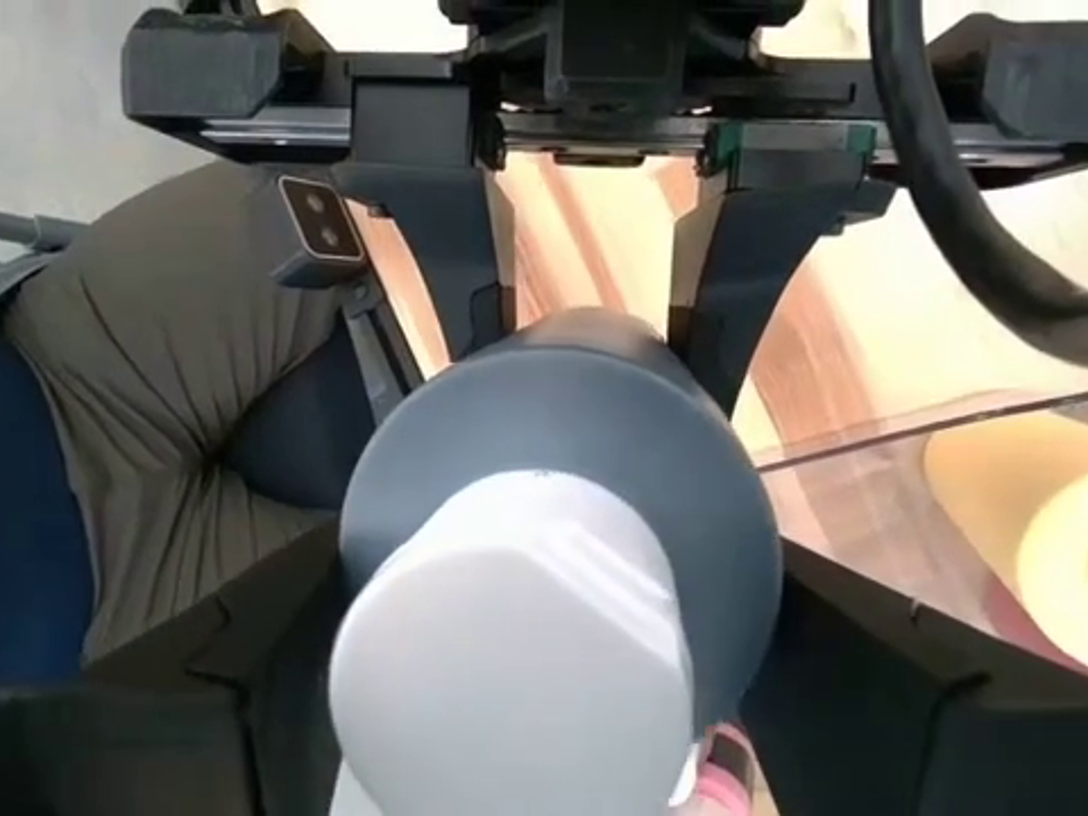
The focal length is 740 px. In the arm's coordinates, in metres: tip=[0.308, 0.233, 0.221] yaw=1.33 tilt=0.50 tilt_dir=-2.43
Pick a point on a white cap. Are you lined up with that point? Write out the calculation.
White cap: at (515, 601)
Going straight down, the gripper lands at: (540, 536)
Offset right in the picture: about 0.014 m, ignoring height (the point only appears left of the landing spot because of the viewpoint)
Offset up in the picture: about 0.006 m, ignoring height (the point only appears below the landing spot because of the viewpoint)
Picture right, in the arm's axes = (cos(yaw), sin(yaw)) = (cos(1.33), sin(1.33)) = (0.238, 0.971)
Picture up, in the arm's axes = (-sin(yaw), cos(yaw)) = (-0.971, 0.238)
Move = offset right * picture right + offset up * picture up = 0.014 * (0.238, 0.971) + 0.006 * (-0.971, 0.238) = (-0.002, 0.015) m
Target = tip + move = (0.308, 0.233) + (-0.002, 0.015) = (0.306, 0.248) m
Distance to move = sqrt((-0.002)^2 + 0.015^2) = 0.015 m
Lined up (within 0.02 m)? 0.015 < 0.02, so yes
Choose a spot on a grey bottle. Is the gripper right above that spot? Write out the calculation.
Grey bottle: at (563, 474)
Going straight down, the gripper lands at: (540, 536)
Offset right in the picture: about 0.013 m
Offset up in the picture: about 0.014 m
Picture right, in the arm's axes = (cos(yaw), sin(yaw)) = (cos(1.33), sin(1.33)) = (0.238, 0.971)
Picture up, in the arm's axes = (-sin(yaw), cos(yaw)) = (-0.971, 0.238)
Move = offset right * picture right + offset up * picture up = 0.013 * (0.238, 0.971) + 0.014 * (-0.971, 0.238) = (-0.011, 0.016) m
Target = tip + move = (0.308, 0.233) + (-0.011, 0.016) = (0.297, 0.249) m
Distance to move = sqrt((-0.011)^2 + 0.016^2) = 0.019 m
Lined up (within 0.02 m)? 0.019 < 0.02, so yes
